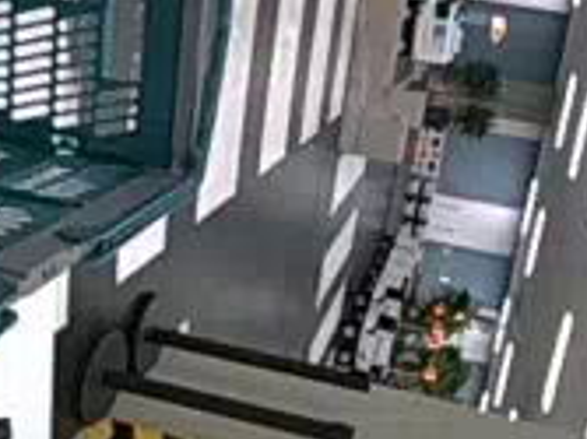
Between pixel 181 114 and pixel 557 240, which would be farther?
pixel 557 240

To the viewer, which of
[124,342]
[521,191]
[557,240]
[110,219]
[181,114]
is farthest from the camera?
[521,191]

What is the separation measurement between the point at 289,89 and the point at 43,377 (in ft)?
12.931

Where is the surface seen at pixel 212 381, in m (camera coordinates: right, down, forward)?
(-0.335, 0.666, 3.182)

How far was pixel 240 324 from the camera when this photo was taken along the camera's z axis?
14.816 feet

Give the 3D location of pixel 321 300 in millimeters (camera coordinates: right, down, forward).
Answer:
(272, 784, 7490)

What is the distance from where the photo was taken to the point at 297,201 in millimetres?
5390

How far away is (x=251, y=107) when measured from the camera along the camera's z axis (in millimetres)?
3784

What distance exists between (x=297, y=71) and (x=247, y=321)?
153.5cm

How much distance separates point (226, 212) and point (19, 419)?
124.43 inches

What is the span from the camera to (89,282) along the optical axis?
241.6 centimetres

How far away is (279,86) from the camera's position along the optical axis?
13.820 feet

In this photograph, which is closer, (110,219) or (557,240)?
(110,219)

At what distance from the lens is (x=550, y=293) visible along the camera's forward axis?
1020.2 cm

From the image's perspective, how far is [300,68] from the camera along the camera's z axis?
462.5 cm

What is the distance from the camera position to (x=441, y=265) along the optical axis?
558.35 inches

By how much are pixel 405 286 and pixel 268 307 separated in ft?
20.371

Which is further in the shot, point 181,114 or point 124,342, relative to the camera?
point 124,342

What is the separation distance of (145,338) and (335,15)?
3188 millimetres

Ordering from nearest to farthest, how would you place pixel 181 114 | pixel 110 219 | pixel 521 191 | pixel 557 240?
pixel 110 219 < pixel 181 114 < pixel 557 240 < pixel 521 191

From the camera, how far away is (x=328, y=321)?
8.190m

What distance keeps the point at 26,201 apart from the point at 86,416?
2.335 meters

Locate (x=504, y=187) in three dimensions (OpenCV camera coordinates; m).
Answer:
(3.772, -0.575, 13.631)
